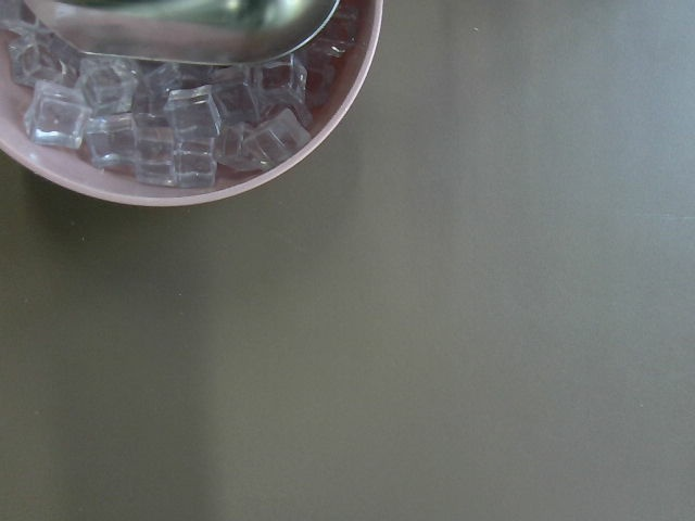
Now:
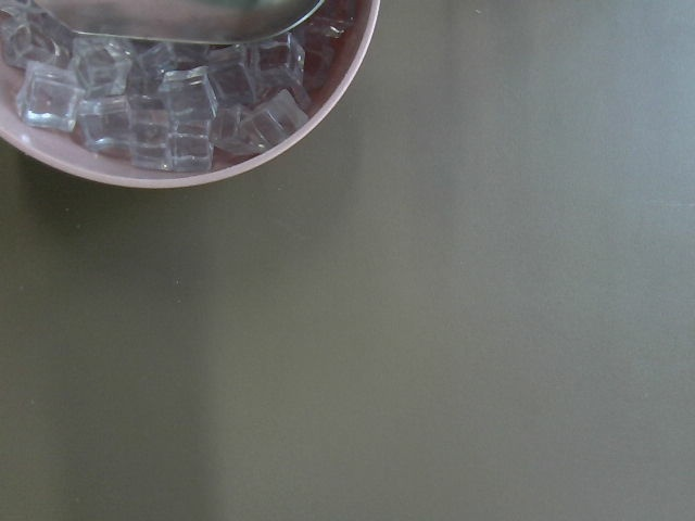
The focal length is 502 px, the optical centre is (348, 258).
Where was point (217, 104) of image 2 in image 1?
[221, 122]
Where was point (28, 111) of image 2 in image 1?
[37, 129]
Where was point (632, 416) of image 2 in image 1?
[628, 426]
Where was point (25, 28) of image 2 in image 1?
[33, 48]
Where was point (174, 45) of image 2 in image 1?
[179, 65]
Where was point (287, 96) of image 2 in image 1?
[289, 114]
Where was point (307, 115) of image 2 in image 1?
[309, 133]
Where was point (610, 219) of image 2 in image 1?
[606, 233]
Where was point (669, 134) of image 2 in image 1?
[663, 148]
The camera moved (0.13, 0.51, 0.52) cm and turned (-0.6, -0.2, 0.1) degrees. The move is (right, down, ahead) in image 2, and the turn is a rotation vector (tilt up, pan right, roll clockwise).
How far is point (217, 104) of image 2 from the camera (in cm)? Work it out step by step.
In image 1: (221, 122)
Lens distortion: small
Without the rotation = (221, 122) rotated by (0.6, 0.2, -0.1) degrees = (222, 117)
Shift in y = 117 − 104 = 13 px
Pixels from centre = 117 − 258 = -141 px
Depth = (focal length × move down − pixels from centre × move ahead) ÷ shift = (502 × 0.51 − (-141) × 0.52) ÷ 13 = (256.02 − (-73.32)) ÷ 13 = 329.34 ÷ 13 = 25.3 cm
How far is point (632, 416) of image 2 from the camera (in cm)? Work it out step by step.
In image 1: (628, 426)
Lens distortion: small
Without the rotation = (628, 426) rotated by (0.6, 0.2, -0.1) degrees = (630, 420)
Shift in y = 420 − 416 = 4 px, too small to triangulate
Estimated depth ≈ 34.1 cm
